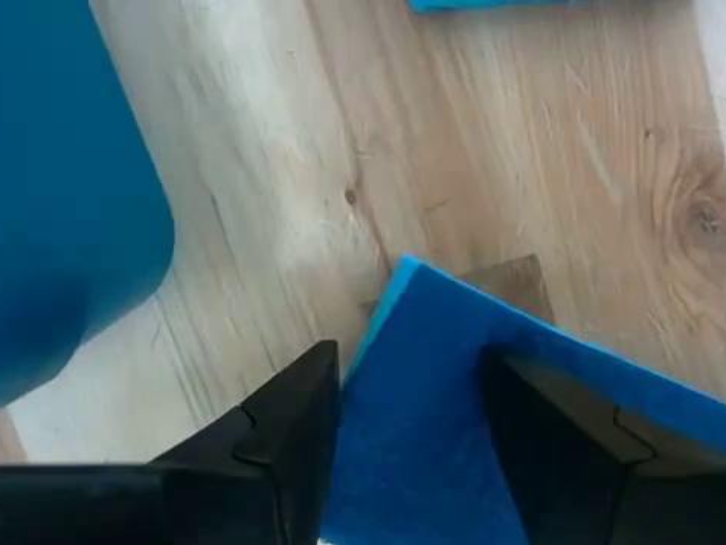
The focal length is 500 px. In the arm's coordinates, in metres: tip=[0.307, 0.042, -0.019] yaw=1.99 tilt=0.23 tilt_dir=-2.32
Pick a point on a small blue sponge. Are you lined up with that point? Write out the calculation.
Small blue sponge: pixel (429, 330)
Going straight down, the gripper lands at: (417, 365)
Gap right in the picture ≈ 0.003 m
Gap up in the picture ≈ 0.011 m
Picture right, in the arm's axes = (cos(yaw), sin(yaw)) = (cos(1.99), sin(1.99)) = (-0.407, 0.913)
Picture up, in the arm's axes = (-sin(yaw), cos(yaw)) = (-0.913, -0.407)
Move = gap right × picture right + gap up × picture up = 0.003 × (-0.407, 0.913) + 0.011 × (-0.913, -0.407) = (-0.011, -0.002) m
Goal = tip + move = (0.307, 0.042) + (-0.011, -0.002) = (0.296, 0.040) m
Length of the move = √((-0.011)² + (-0.002)²) = 0.011 m
Lined up (within 0.02 m)? 0.011 < 0.02, so yes
